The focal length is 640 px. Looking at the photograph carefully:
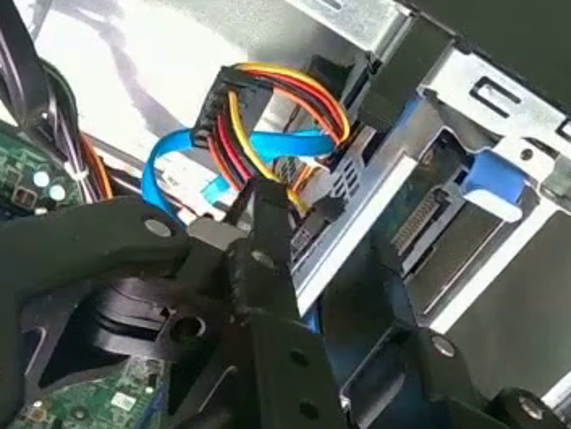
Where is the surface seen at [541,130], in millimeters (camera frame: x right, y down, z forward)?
(60, -20, 155)

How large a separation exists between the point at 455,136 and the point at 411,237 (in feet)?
0.099

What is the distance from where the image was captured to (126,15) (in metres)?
0.305

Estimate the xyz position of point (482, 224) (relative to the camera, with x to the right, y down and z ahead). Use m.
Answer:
(0.056, 0.003, 0.185)

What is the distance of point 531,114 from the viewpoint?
0.153m

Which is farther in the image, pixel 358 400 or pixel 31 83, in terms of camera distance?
pixel 31 83

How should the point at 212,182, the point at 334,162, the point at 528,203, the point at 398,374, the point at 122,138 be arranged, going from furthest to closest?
the point at 122,138 → the point at 212,182 → the point at 334,162 → the point at 528,203 → the point at 398,374

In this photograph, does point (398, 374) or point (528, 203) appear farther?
point (528, 203)

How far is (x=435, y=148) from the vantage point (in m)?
0.185

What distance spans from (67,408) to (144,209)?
325mm

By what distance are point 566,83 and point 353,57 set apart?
153mm

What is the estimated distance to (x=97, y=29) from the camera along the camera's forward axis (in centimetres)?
30.7

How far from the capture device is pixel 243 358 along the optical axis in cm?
8.8

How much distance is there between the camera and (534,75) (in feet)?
0.475

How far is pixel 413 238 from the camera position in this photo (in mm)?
186

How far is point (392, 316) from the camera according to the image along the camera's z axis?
12.4 centimetres

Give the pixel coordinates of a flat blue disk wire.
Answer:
(149,182)

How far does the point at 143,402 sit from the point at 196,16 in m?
0.230
